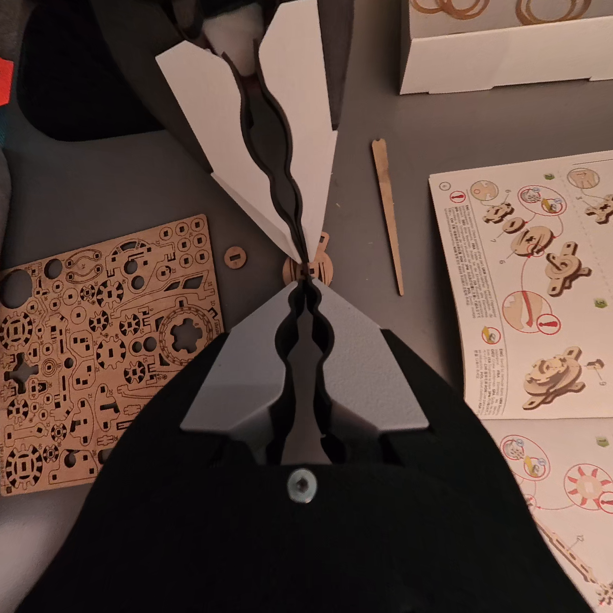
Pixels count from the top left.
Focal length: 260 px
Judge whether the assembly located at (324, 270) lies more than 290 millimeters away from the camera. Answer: no
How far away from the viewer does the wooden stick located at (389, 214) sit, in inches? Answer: 6.4 inches
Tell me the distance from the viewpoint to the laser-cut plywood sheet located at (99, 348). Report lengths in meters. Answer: 0.183 meters
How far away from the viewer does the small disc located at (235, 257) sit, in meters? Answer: 0.178 meters
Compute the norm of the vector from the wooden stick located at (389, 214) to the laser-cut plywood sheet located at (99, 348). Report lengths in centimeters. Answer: 21.9 centimeters
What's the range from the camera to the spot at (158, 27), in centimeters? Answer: 9.2 centimeters
